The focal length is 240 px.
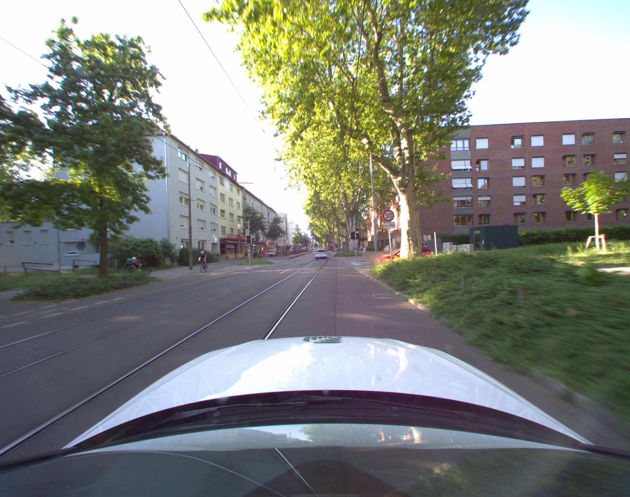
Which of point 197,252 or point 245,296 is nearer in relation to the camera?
point 245,296

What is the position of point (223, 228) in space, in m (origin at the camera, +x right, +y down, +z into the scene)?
(-16.65, -3.09, 40.68)

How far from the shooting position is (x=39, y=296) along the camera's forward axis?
365 inches

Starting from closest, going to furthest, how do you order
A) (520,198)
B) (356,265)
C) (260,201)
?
(356,265)
(520,198)
(260,201)

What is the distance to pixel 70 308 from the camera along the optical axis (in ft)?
24.5

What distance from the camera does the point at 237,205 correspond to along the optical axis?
48147mm

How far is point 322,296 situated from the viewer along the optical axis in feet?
25.0

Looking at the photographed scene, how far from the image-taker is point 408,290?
763 cm

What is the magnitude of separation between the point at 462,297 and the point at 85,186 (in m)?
15.1

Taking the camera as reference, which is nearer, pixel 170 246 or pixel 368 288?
pixel 368 288

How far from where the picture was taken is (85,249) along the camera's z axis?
2626cm

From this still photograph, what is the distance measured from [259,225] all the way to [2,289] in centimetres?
3400

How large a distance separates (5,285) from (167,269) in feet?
35.1

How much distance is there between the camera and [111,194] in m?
11.2

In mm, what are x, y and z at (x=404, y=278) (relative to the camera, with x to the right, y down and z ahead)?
(2991, 1077, 8259)

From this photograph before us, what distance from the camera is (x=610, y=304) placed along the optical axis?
10.7 feet

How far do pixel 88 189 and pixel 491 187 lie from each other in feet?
159

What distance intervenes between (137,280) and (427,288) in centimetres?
1456

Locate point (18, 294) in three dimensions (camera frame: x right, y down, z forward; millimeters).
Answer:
(-13448, 2107, 10518)

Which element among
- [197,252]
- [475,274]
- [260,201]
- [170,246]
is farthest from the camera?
[260,201]

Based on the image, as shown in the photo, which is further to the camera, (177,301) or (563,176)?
(563,176)

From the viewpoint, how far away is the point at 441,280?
6.69 m

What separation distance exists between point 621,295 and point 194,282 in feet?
47.9
